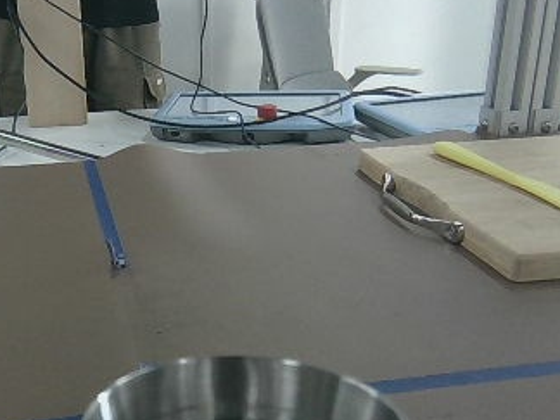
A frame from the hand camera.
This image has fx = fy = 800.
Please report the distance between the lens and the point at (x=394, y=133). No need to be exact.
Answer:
1.18 metres
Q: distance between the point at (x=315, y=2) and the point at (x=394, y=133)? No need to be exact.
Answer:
1.35 metres
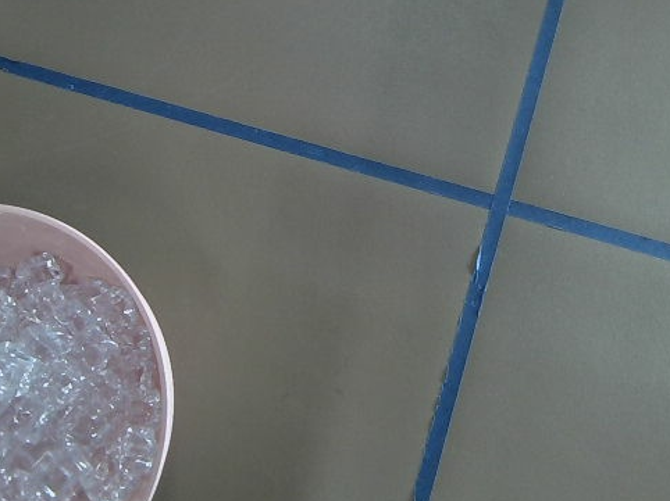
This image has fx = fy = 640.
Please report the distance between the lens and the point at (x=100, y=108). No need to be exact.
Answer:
0.42 metres
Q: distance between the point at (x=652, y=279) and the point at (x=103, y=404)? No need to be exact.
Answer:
0.33 metres
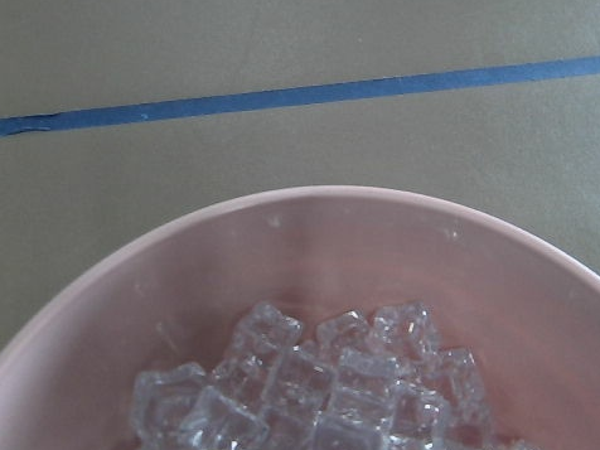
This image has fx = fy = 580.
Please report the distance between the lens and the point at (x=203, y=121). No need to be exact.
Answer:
0.28 metres
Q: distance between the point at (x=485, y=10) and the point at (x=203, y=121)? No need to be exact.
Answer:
0.16 metres
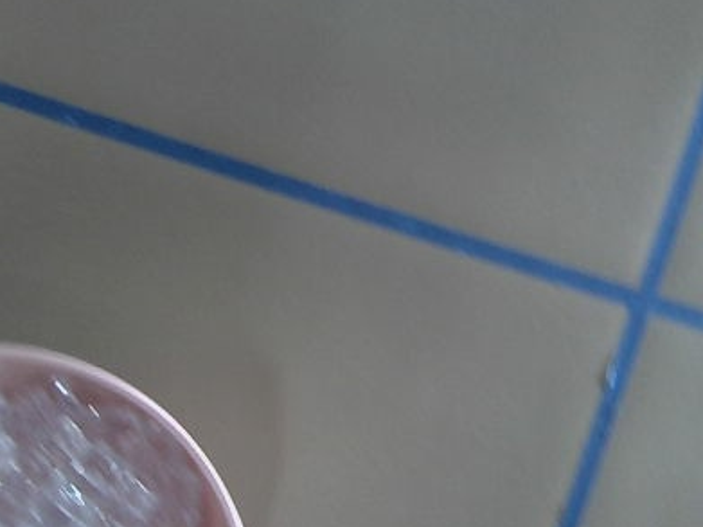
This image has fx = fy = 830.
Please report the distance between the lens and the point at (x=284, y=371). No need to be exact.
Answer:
0.40 metres
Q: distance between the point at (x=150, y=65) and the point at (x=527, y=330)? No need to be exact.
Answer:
0.22 metres
